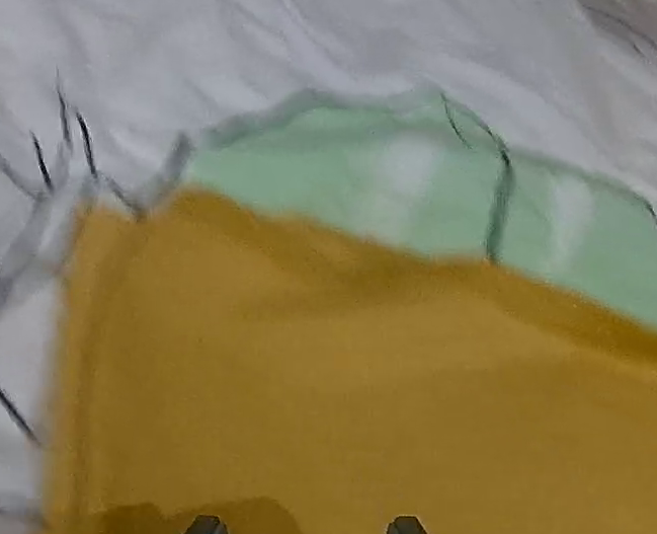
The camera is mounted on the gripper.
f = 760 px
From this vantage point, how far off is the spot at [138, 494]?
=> approx. 172mm
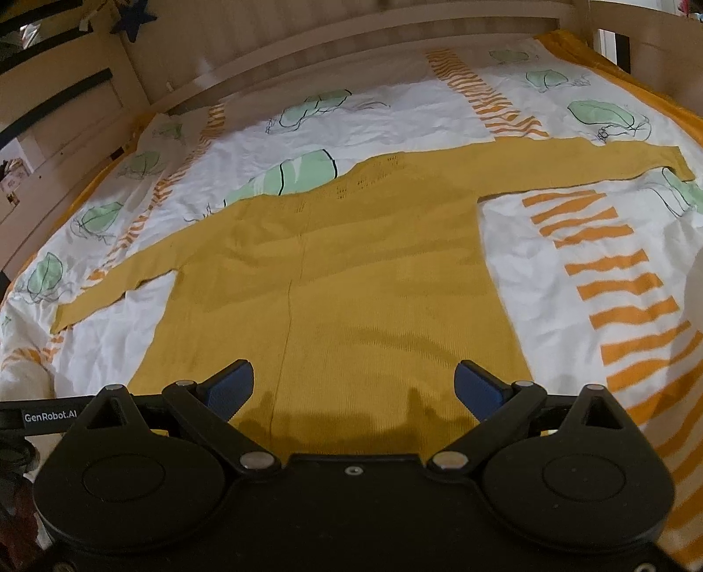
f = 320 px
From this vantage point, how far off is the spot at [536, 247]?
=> approx. 271mm
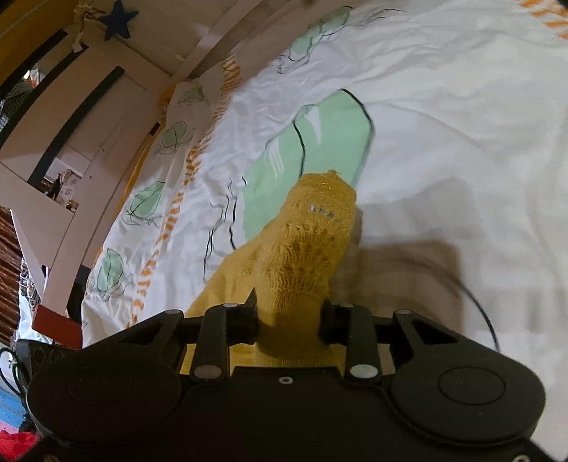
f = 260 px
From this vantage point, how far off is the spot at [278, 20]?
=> approx. 726mm
